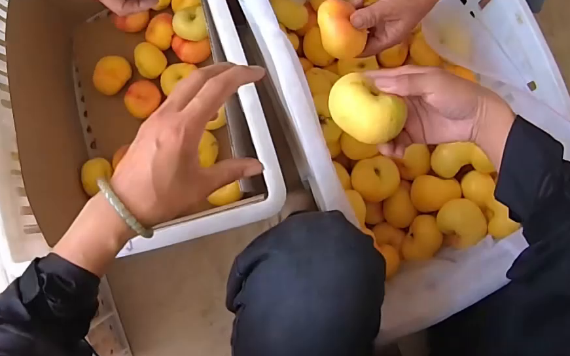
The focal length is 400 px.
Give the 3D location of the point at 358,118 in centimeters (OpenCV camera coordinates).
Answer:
(6.2, -4.8, 33.0)

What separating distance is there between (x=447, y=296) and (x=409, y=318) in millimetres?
48

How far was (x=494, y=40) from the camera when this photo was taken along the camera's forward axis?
19.57 inches

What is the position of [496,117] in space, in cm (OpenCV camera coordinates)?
(19.3, -5.0, 32.3)

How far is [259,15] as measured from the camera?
40.7 cm

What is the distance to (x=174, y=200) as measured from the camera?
277mm

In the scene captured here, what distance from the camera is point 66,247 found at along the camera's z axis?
266mm

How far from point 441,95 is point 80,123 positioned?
0.645 m

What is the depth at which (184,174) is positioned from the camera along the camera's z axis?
27.4 cm

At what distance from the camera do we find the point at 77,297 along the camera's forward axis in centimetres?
26.0

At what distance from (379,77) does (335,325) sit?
20.7 centimetres

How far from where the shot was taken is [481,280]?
38.3 cm

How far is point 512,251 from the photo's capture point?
40.1 centimetres

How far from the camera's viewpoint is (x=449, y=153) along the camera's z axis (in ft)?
1.752

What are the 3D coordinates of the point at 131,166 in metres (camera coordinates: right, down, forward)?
(-0.108, -0.008, 0.271)
